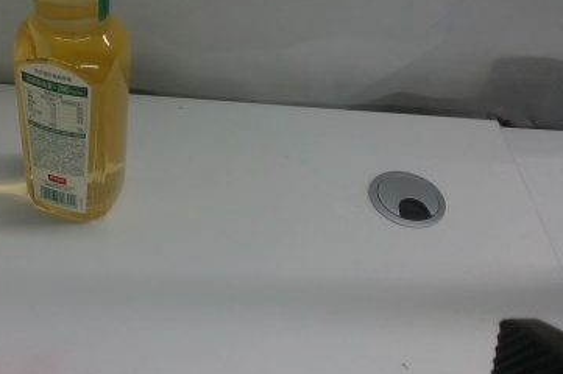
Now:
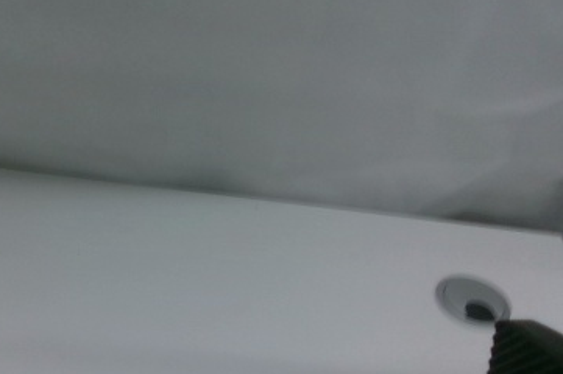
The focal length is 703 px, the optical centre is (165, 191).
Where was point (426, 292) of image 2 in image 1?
[362, 194]
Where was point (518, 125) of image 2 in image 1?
[458, 6]
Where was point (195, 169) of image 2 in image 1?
hidden
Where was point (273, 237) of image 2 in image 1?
[201, 141]
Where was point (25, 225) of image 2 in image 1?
out of view
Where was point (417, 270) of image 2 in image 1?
[352, 168]
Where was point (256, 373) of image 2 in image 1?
[186, 292]
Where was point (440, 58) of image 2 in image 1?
out of view
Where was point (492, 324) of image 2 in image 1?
[426, 225]
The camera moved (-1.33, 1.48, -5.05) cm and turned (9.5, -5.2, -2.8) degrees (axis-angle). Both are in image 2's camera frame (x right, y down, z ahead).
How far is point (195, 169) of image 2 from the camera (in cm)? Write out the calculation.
Match in image 1: hidden, so can't triangulate
Depth ~ 64.6 cm
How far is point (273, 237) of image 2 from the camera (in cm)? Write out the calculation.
Match in image 1: (201, 141)
Lens distortion: small
Corrected for the turn = (201, 141) rotated by (-9.5, 5.2, 2.8) degrees = (265, 261)
Disparity in y = 261 - 237 = 24 px
Pixels from centre = 261 - 191 = 70 px
Depth = (focal length * move down - pixels from centre * move ahead) / disparity = (703 * 1.48 - 70 * (-5.05)) / 24 = (1040.44 - (-353.5)) / 24 = 1393.94 / 24 = 58.1 cm
